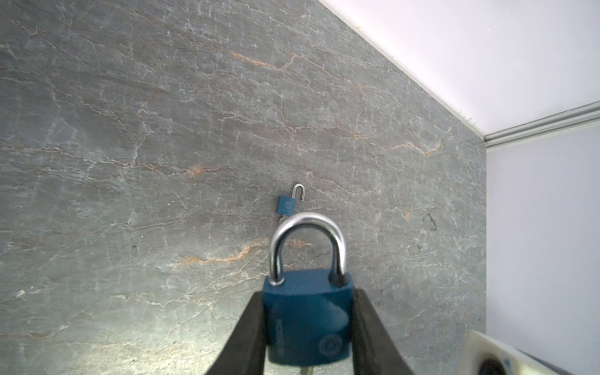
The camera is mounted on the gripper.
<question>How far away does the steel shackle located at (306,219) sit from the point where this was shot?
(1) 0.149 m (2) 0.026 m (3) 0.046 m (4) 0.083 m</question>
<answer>(4)</answer>
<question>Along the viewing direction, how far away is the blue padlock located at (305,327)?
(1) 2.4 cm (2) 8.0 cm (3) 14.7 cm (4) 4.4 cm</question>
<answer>(2)</answer>
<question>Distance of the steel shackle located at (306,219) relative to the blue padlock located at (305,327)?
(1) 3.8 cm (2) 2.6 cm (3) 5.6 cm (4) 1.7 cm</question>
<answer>(1)</answer>
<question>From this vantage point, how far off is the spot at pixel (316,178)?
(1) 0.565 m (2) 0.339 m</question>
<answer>(2)</answer>
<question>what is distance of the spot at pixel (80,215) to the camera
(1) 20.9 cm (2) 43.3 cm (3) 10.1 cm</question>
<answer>(1)</answer>
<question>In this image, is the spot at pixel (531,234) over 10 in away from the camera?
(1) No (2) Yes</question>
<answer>(2)</answer>
